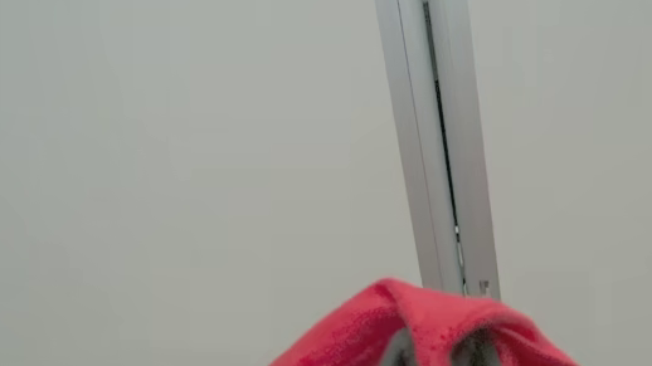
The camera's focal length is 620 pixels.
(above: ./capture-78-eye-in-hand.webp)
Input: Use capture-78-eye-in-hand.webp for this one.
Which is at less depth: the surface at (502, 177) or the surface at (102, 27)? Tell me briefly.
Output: The surface at (502, 177), I think.
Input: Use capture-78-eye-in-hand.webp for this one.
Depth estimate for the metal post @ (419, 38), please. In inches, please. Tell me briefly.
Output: The depth is 21.0 in.
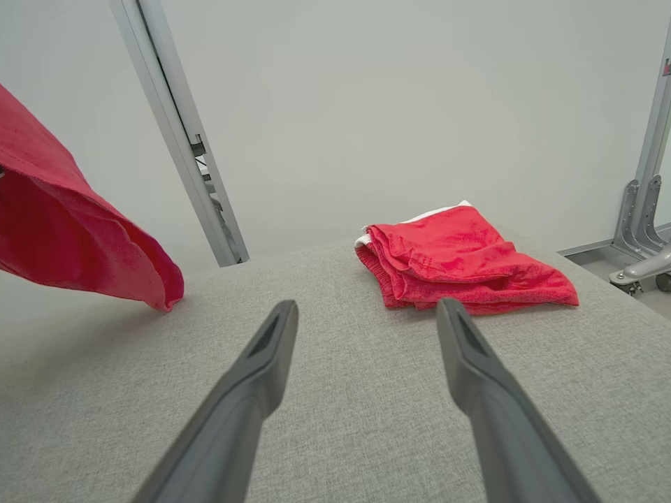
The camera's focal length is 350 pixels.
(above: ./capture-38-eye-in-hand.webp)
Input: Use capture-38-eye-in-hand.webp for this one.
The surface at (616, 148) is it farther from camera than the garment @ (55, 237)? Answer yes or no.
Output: Yes.
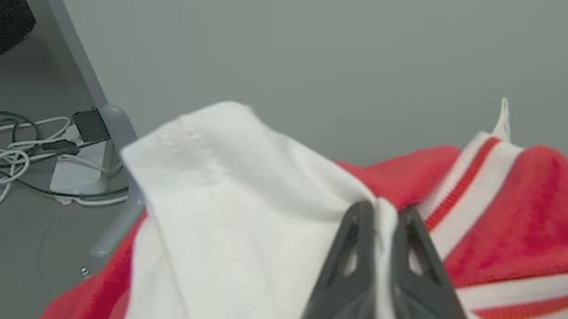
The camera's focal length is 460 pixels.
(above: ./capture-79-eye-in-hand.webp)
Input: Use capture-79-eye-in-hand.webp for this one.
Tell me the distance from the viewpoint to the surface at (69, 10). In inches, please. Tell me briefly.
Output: Roughly 25.1 in.
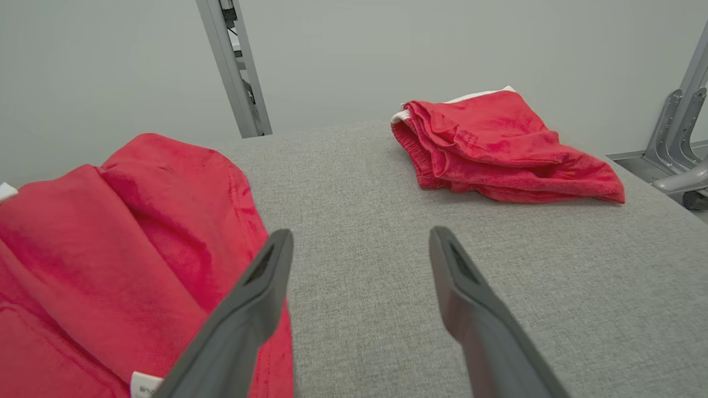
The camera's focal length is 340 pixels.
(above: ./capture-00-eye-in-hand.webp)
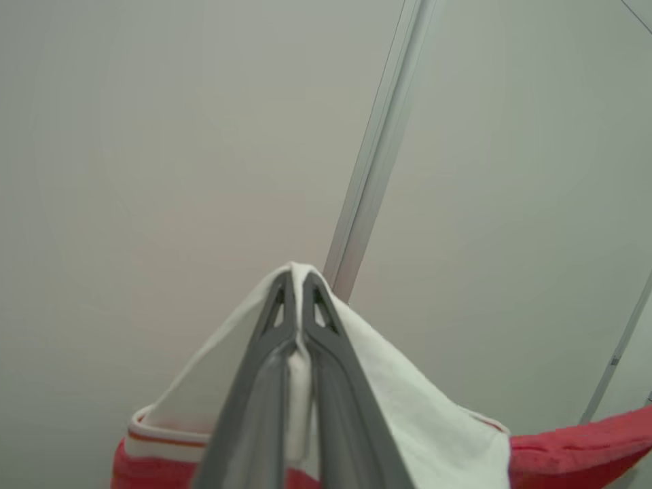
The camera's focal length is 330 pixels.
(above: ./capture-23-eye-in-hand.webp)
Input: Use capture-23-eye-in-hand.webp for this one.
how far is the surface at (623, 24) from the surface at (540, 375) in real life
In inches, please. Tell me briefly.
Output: ~31.8 in
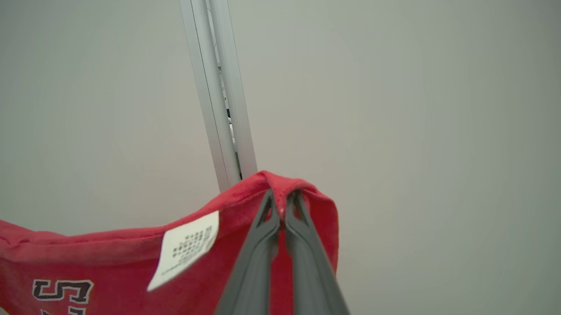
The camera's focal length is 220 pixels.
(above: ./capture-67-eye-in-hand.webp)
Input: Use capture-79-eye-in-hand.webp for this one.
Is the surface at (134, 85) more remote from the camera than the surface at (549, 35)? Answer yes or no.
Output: Yes.
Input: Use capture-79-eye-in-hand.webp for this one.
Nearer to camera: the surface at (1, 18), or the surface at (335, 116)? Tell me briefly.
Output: The surface at (335, 116) is the nearer one.
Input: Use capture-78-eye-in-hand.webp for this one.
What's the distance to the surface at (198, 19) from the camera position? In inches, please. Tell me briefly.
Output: The depth is 23.5 in.
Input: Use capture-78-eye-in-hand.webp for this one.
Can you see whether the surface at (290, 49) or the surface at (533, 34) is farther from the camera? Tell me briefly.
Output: The surface at (290, 49) is deeper.
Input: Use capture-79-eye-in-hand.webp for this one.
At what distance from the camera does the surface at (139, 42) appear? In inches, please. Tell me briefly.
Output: 25.0 in or so.
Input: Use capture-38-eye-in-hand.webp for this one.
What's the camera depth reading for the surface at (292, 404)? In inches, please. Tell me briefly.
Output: 9.0 in from the camera.
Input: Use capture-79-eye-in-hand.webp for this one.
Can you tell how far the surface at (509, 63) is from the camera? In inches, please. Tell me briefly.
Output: Roughly 18.1 in.
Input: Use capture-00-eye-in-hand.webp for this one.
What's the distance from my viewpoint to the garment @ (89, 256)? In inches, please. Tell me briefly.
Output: Somewhere near 8.0 in.
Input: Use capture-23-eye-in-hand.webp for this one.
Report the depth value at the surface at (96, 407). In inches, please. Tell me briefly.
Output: Roughly 16.5 in from the viewpoint.
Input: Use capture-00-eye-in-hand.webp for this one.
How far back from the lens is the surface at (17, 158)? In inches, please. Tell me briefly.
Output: That's 26.2 in.
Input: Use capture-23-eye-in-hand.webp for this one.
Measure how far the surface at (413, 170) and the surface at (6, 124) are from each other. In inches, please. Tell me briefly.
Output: That's roughly 21.2 in.
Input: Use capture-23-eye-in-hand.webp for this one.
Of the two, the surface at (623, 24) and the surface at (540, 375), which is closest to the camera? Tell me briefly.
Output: The closer one is the surface at (623, 24).
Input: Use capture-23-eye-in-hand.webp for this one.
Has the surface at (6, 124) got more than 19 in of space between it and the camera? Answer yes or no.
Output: No.
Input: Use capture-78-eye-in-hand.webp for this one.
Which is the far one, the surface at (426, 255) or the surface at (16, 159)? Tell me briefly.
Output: I think the surface at (16, 159).
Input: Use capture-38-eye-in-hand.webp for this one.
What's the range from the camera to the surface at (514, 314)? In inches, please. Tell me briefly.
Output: 10.6 in.
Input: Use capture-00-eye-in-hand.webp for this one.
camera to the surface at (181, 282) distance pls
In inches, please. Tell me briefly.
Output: Around 7.9 in.
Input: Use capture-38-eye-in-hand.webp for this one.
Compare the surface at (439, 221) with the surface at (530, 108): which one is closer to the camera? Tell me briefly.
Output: The surface at (439, 221) is nearer.
